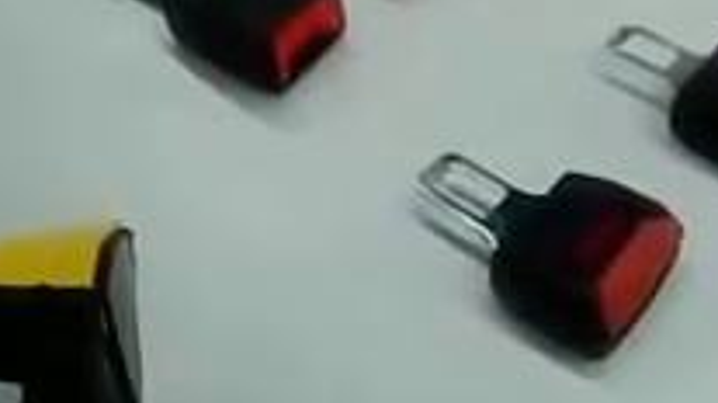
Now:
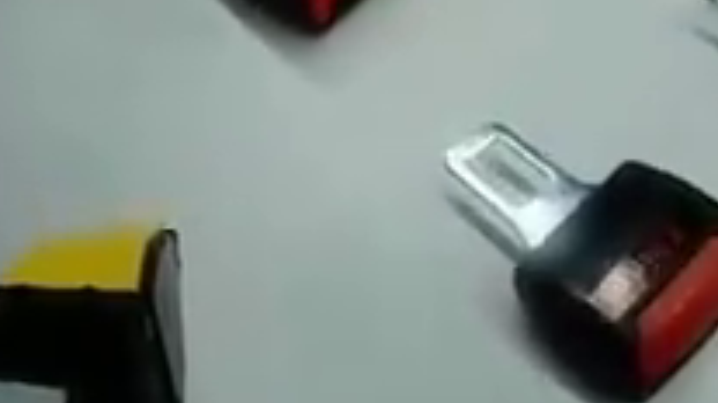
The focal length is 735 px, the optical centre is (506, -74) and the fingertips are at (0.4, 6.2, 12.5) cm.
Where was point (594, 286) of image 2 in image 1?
[557, 263]
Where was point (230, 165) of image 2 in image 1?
[216, 202]
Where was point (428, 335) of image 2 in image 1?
[411, 320]
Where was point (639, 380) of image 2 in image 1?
[603, 338]
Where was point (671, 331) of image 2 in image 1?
[621, 299]
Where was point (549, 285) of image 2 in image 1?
[519, 267]
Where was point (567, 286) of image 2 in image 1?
[534, 265]
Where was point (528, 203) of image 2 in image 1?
[486, 214]
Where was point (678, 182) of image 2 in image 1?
[613, 185]
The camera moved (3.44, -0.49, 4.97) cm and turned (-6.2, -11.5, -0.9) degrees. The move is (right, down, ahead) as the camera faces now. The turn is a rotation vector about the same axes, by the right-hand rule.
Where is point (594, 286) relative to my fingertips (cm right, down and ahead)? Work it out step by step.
Match in image 1: (557, 263)
Lens distortion: large, but it has little effect on this depth
With the camera's turn undone = (557, 263) rotated by (6.2, 11.5, 0.9) degrees = (699, 182)
Parallax in x = 699 - 594 = 105 px
Pixels from centre = 699 - 506 = 193 px
Depth = (focal length * move right - pixels from centre * move ahead) / parallax = (735 * 3.44 - 193 * 4.97) / 105 = (2528.4 - 959.21) / 105 = 1569.19 / 105 = 14.9 cm
Right of the camera ≈ 2.0 cm
Down from the camera ≈ 8.0 cm
From the fingertips = (right, down, depth) - fingertips = (2.0, 8.0, 14.9) - (0.4, 6.2, 12.5) = (1.6, 1.8, 2.4) cm
Between the fingers? no
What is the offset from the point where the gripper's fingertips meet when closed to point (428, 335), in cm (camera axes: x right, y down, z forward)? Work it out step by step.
Match in image 1: (411, 320)
Lens distortion: large, but it has little effect on this depth
With the camera's turn undone = (411, 320) rotated by (6.2, 11.5, 0.9) degrees = (555, 220)
Parallax in x = 555 - 428 = 127 px
Pixels from centre = 555 - 506 = 49 px
Depth = (focal length * move right - pixels from centre * move ahead) / parallax = (735 * 3.44 - 49 * 4.97) / 127 = (2528.4 - 243.53) / 127 = 2284.87 / 127 = 18.0 cm
Right of the camera ≈ -2.2 cm
Down from the camera ≈ 11.3 cm
From the fingertips = (right, down, depth) - fingertips = (-2.2, 11.3, 18.0) - (0.4, 6.2, 12.5) = (-2.6, 5.1, 5.5) cm
Between the fingers? no
